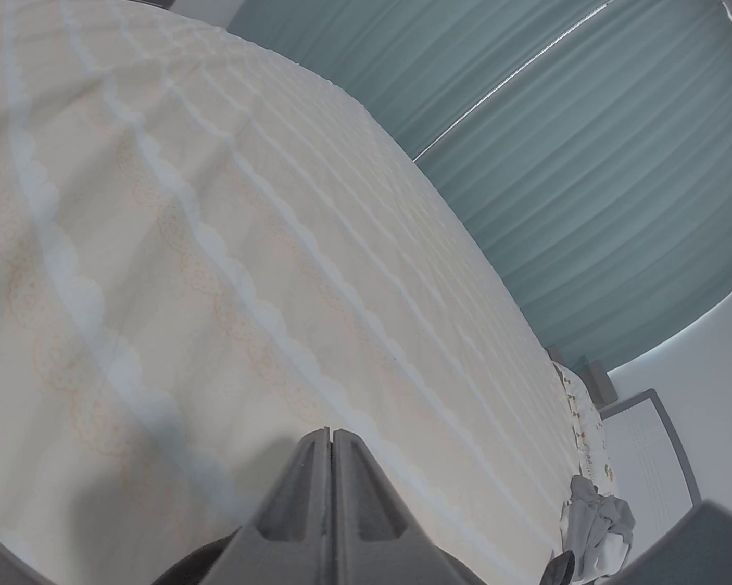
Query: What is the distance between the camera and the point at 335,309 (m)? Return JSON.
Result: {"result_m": 0.191}
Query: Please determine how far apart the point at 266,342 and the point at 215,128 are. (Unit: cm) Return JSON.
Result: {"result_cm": 19.6}
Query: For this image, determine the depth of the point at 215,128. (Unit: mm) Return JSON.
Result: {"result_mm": 191}
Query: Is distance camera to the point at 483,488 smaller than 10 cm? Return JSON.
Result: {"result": false}
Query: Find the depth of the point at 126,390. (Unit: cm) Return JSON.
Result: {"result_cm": 7.2}
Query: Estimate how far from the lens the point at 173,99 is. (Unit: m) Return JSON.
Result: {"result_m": 0.167}
